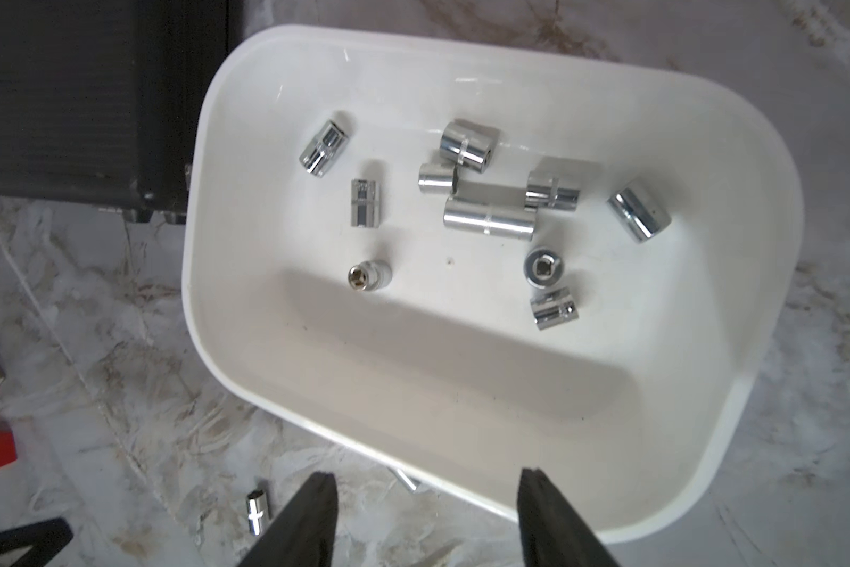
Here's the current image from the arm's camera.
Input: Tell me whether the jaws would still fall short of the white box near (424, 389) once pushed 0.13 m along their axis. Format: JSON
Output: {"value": false}
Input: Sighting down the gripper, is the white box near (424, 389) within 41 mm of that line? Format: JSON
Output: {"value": false}
